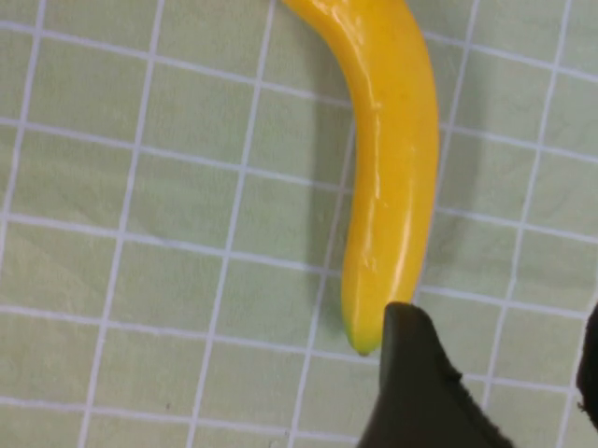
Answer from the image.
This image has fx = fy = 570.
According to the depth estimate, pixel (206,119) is 0.265 m from the camera.
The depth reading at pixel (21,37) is 0.250 m.
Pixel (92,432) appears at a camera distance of 0.266 m.
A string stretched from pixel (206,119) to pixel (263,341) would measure 0.109 m.
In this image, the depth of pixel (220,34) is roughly 0.263 m.
